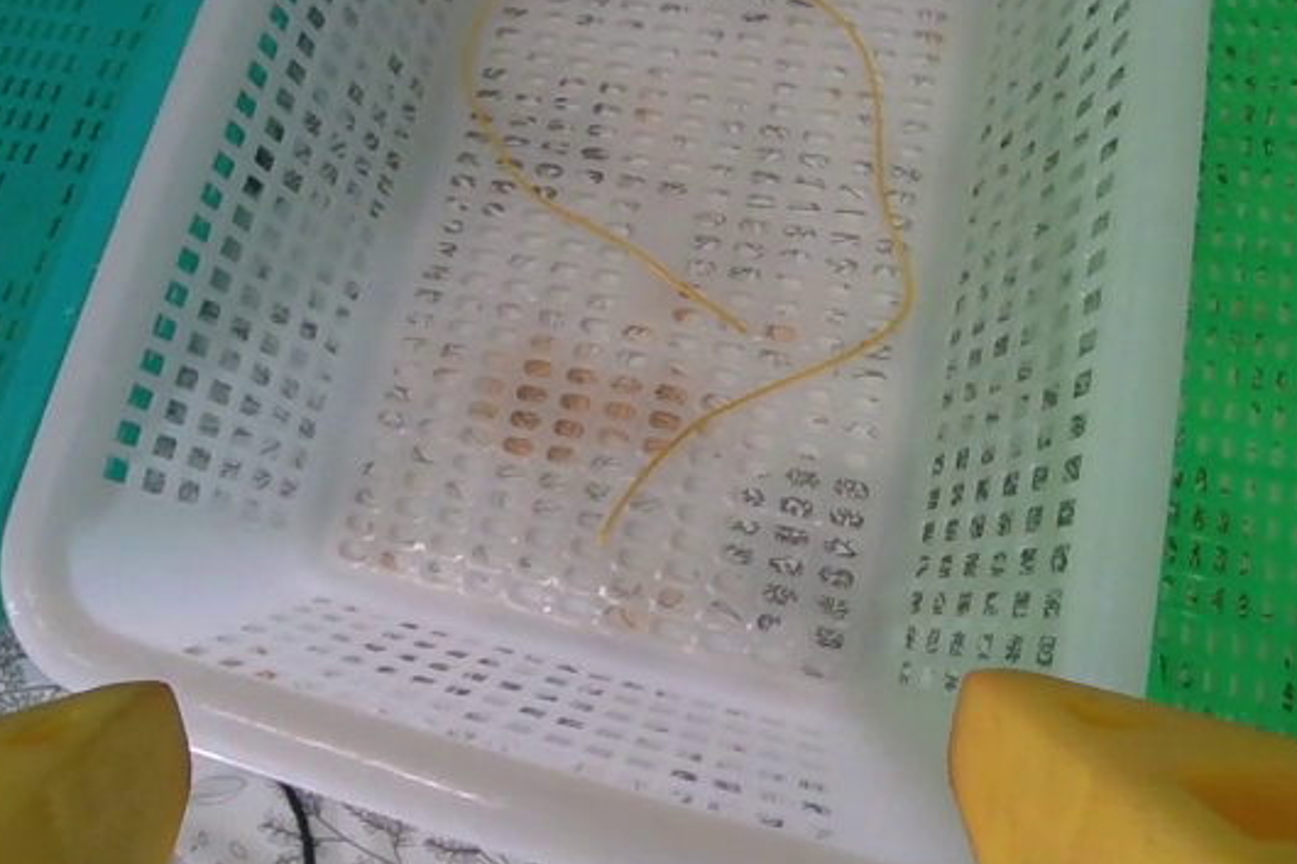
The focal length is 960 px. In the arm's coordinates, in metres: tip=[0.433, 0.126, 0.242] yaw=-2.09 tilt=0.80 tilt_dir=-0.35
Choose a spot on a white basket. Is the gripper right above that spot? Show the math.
White basket: pixel (1041, 385)
Where the gripper would land: (678, 711)
Error right in the picture: about 0.098 m
Error up in the picture: about 0.076 m
Picture right, in the arm's axes = (cos(yaw), sin(yaw)) = (cos(-2.09), sin(-2.09)) = (-0.496, -0.868)
Picture up, in the arm's axes = (-sin(yaw), cos(yaw)) = (0.868, -0.496)
Move = error right * picture right + error up * picture up = 0.098 * (-0.496, -0.868) + 0.076 * (0.868, -0.496) = (0.017, -0.123) m
New position = tip + move = (0.433, 0.126) + (0.017, -0.123) = (0.450, 0.003) m
Length of the move = sqrt(0.017^2 + (-0.123)^2) = 0.124 m
Lined up (within 0.02 m)? 0.124 >= 0.02, so no
